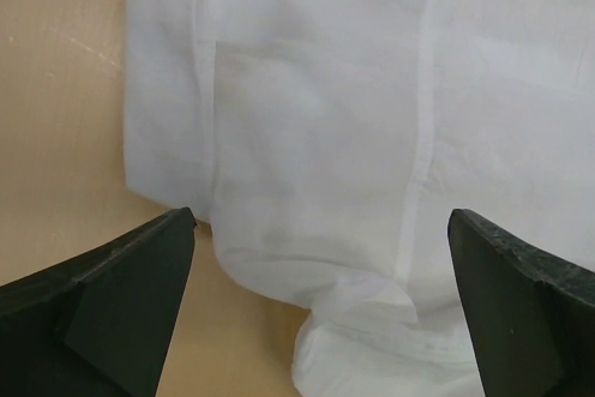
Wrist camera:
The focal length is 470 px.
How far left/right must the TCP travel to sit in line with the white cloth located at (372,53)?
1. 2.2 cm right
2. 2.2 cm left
1.
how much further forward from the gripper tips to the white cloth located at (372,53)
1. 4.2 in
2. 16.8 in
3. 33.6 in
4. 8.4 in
1.
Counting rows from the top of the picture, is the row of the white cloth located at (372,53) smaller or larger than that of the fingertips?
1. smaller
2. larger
1.
